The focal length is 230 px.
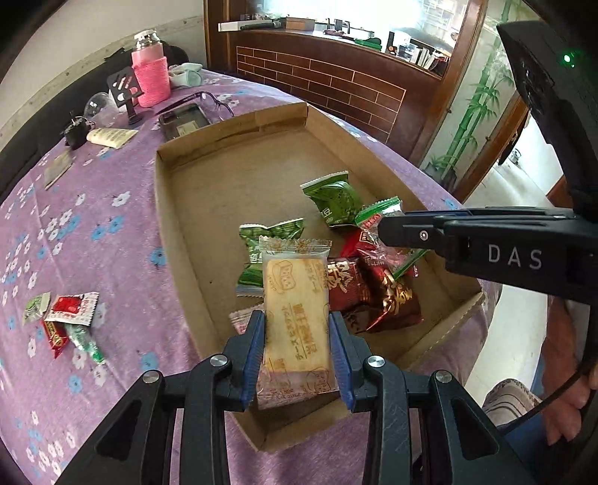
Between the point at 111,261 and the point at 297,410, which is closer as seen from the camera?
the point at 297,410

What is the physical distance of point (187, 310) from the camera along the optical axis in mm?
135

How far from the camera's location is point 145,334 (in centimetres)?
15.3

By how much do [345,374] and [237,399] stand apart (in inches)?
1.59

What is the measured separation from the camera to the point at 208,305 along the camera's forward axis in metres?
0.17

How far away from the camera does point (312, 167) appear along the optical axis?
0.25 metres

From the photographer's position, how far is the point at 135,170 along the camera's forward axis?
0.24 meters

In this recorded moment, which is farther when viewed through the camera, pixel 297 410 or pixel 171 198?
pixel 171 198

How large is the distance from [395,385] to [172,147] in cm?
28.7

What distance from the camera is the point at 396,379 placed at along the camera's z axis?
0.07 m

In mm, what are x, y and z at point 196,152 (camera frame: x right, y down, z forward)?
(-120, -126, 238)

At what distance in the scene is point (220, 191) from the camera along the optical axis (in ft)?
0.73

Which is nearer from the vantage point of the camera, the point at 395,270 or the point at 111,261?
the point at 395,270

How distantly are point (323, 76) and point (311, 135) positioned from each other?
28.43 inches

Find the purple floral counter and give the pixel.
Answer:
(93, 209)

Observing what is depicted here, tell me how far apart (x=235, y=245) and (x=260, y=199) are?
56 mm

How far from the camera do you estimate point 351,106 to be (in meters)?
0.76

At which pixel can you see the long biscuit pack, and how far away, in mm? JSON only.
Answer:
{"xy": [295, 310], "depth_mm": 120}

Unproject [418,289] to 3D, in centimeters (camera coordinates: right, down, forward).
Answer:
(11.0, 3.0, 18.3)
